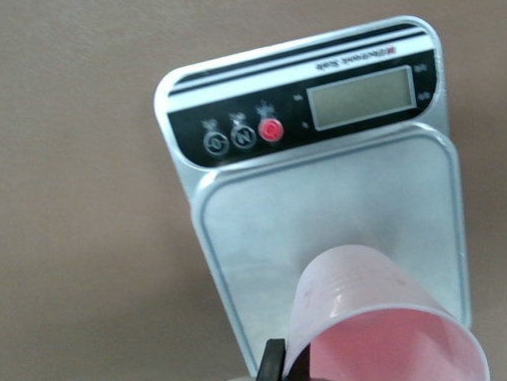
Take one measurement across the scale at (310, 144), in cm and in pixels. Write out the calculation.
Actual size ≈ 14.4 cm
Opposite edges: (194, 224), (458, 165)
Apparent size = √((458 − 194)² + (224 − 165)²) = 271 px
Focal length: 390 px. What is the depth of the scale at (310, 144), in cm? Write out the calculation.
Distance from the camera = focal length × actual size ÷ apparent size = 390 × 14.4 ÷ 271 = 20.7 cm
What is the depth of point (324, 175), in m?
0.20
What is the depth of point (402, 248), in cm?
22.4
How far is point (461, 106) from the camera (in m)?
0.23
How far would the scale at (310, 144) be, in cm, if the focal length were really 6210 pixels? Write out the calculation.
Distance from the camera = focal length × actual size ÷ apparent size = 6210 × 14.4 ÷ 271 = 330.0 cm
